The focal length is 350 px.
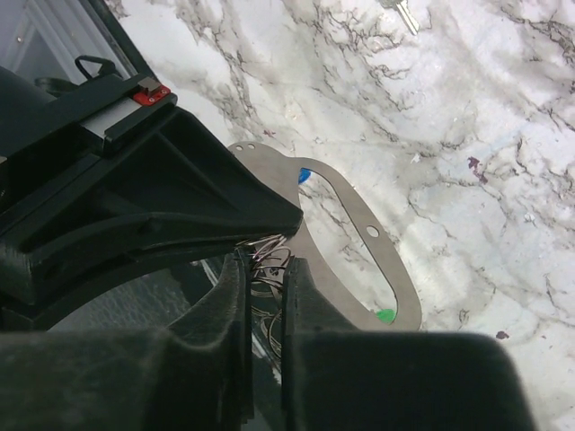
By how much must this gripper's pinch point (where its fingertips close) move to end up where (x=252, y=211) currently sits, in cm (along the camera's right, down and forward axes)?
(-1.2, -2.3, 1.6)

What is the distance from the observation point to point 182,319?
8.1 centimetres

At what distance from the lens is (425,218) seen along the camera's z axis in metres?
0.317

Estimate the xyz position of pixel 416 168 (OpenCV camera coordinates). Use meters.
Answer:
(0.113, -0.045, 0.314)

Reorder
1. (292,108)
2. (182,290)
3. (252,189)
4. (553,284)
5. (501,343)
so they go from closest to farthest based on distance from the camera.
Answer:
(501,343) → (252,189) → (553,284) → (292,108) → (182,290)

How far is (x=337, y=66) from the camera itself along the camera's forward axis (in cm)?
33.2

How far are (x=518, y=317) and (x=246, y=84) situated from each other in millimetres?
342

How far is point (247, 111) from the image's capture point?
0.384 meters

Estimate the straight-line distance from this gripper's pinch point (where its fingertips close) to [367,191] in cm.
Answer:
20.9

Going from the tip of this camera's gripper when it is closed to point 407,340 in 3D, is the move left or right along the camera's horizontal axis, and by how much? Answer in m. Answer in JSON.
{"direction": "right", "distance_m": 0.016}

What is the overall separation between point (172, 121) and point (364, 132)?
0.218 metres

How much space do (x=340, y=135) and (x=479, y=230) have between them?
5.92 inches

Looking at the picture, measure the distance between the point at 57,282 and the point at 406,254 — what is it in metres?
0.287

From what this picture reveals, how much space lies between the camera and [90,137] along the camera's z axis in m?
0.122

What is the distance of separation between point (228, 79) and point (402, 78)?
18.8cm

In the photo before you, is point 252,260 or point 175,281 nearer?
point 252,260

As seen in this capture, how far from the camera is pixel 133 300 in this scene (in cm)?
51.6

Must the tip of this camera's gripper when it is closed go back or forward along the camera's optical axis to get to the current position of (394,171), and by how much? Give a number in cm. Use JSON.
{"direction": "forward", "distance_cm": 17.4}

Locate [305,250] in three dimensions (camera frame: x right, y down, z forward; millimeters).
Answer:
(8, 17, 182)

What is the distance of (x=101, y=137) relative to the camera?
12.1 cm

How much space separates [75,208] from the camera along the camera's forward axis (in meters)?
0.110

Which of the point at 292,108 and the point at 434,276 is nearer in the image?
the point at 434,276

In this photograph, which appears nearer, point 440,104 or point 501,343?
point 501,343

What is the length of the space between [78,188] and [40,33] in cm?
58.3

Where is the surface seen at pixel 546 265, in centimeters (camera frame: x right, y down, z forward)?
(20.7, 3.8, 28.0)

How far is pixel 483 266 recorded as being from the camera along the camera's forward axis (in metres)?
0.301

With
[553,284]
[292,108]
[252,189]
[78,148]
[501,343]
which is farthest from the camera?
[292,108]
